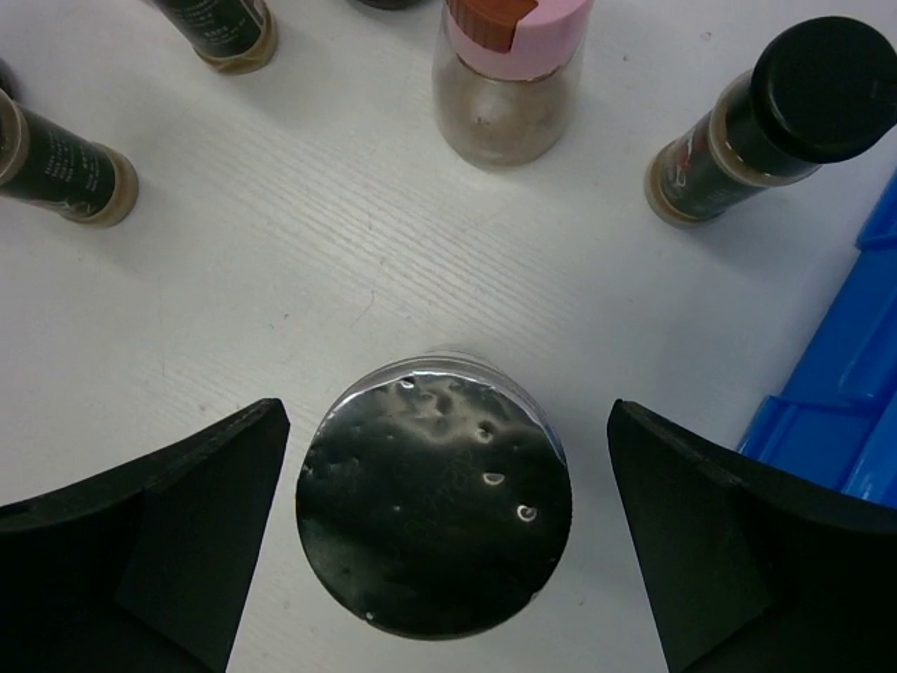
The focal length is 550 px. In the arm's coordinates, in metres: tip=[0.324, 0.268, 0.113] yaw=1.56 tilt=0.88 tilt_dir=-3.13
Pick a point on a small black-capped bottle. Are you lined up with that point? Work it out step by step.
Small black-capped bottle: at (817, 98)
Going straight down, the gripper lands at: (443, 411)
Offset right in the picture ≈ 0.105 m
Offset up in the picture ≈ 0.086 m
Picture right, in the arm's axes = (cos(yaw), sin(yaw)) = (cos(1.56), sin(1.56)) = (0.011, 1.000)
Picture up, in the arm's axes = (-sin(yaw), cos(yaw)) = (-1.000, 0.011)
Move = offset right × picture right + offset up × picture up = 0.105 × (0.011, 1.000) + 0.086 × (-1.000, 0.011) = (-0.085, 0.106) m
Target = tip + move = (0.324, 0.268) + (-0.085, 0.106) = (0.239, 0.374) m
Distance to move = √((-0.085)² + 0.106²) = 0.136 m
Lined up (within 0.02 m)? 0.136 ≥ 0.02, so no
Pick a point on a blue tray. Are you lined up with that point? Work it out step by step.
Blue tray: at (827, 431)
Going straight down, the gripper lands at: (443, 411)
Offset right in the picture ≈ 0.138 m
Offset up in the picture ≈ -0.015 m
Picture right, in the arm's axes = (cos(yaw), sin(yaw)) = (cos(1.56), sin(1.56)) = (0.011, 1.000)
Picture up, in the arm's axes = (-sin(yaw), cos(yaw)) = (-1.000, 0.011)
Move = offset right × picture right + offset up × picture up = 0.138 × (0.011, 1.000) + (-0.015) × (-1.000, 0.011) = (0.017, 0.138) m
Target = tip + move = (0.324, 0.268) + (0.017, 0.138) = (0.341, 0.406) m
Distance to move = √(0.017² + 0.138²) = 0.139 m
Lined up (within 0.02 m)? 0.139 ≥ 0.02, so no
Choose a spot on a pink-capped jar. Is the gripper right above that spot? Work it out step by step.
Pink-capped jar: at (509, 55)
Going straight down, the gripper lands at: (443, 411)
Offset right in the picture ≈ 0.020 m
Offset up in the picture ≈ 0.106 m
Picture right, in the arm's axes = (cos(yaw), sin(yaw)) = (cos(1.56), sin(1.56)) = (0.011, 1.000)
Picture up, in the arm's axes = (-sin(yaw), cos(yaw)) = (-1.000, 0.011)
Move = offset right × picture right + offset up × picture up = 0.020 × (0.011, 1.000) + 0.106 × (-1.000, 0.011) = (-0.106, 0.021) m
Target = tip + move = (0.324, 0.268) + (-0.106, 0.021) = (0.218, 0.289) m
Distance to move = √((-0.106)² + 0.021²) = 0.108 m
Lined up (within 0.02 m)? 0.108 ≥ 0.02, so no
